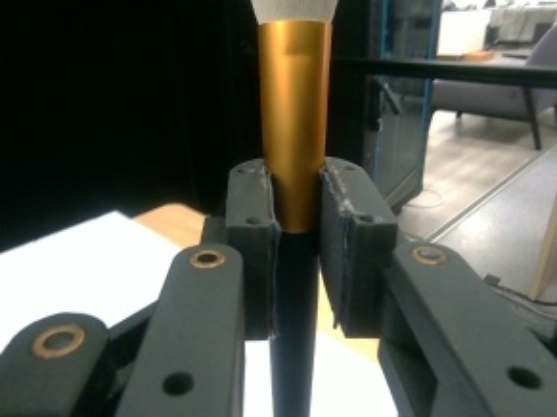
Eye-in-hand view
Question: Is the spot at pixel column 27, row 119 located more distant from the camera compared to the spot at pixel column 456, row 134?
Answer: no

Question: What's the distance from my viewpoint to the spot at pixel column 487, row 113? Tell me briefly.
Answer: About 303.9 centimeters from the camera.

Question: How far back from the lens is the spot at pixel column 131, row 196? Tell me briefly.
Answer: 129.3 centimeters, roughly.

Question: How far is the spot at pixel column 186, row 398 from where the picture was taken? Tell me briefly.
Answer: Roughly 4.5 centimeters from the viewpoint.

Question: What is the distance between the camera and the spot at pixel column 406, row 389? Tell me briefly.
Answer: The spot at pixel column 406, row 389 sits about 6.7 centimeters away.

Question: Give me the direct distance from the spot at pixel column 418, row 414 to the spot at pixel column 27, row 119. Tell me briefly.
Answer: The distance is about 116.7 centimeters.

